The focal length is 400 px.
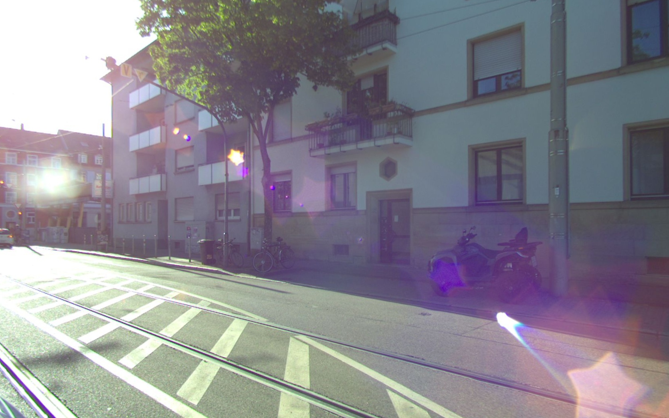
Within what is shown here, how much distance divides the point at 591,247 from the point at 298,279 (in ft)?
25.7

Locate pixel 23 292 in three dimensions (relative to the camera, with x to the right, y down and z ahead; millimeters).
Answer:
(-7485, 1945, 9485)

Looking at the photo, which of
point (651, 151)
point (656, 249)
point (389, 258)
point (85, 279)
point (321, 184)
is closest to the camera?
point (656, 249)

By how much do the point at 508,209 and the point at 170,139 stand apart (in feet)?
65.4

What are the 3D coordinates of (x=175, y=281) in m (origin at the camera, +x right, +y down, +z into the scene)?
(-4.68, 2.08, 11.68)

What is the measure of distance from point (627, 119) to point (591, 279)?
147 inches

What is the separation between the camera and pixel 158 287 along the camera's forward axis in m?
10.2

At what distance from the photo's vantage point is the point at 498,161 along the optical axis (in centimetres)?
1154

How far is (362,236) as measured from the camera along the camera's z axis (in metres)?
14.3

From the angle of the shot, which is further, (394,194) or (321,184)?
(321,184)

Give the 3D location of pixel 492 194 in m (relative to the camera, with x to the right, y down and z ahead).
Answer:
(4.68, -0.40, 11.99)

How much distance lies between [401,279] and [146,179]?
19862 mm

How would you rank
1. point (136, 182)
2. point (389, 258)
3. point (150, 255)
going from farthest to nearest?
point (136, 182), point (150, 255), point (389, 258)

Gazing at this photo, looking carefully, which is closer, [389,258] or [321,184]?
[389,258]

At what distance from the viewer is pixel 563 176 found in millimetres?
10283

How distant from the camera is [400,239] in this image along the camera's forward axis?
1384cm

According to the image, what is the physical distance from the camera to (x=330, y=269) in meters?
13.8

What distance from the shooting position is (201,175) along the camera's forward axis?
20838mm

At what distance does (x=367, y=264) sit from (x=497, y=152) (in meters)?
5.56

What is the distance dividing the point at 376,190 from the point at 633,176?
716 cm

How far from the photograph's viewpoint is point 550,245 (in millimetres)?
10355

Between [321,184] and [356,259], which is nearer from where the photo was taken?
[356,259]

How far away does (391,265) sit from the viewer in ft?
46.0
